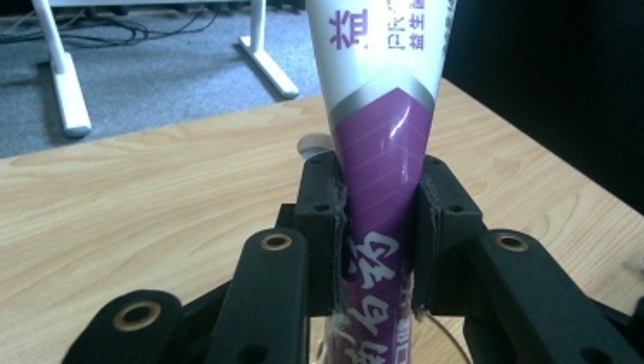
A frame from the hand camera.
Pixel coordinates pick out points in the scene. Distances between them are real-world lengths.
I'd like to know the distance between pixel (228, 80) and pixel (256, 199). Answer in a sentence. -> Taking depth into account, pixel (228, 80) and pixel (256, 199) are 53.1 inches apart.
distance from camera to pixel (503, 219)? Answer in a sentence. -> The range from the camera to pixel (503, 219) is 13.1 inches.
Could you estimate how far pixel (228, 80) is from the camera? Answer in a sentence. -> The range from the camera to pixel (228, 80) is 60.6 inches.
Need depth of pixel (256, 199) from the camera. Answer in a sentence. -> The range from the camera to pixel (256, 199) is 11.9 inches.
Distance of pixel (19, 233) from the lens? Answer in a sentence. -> Along the camera's viewing axis, pixel (19, 233) is 9.9 inches out.
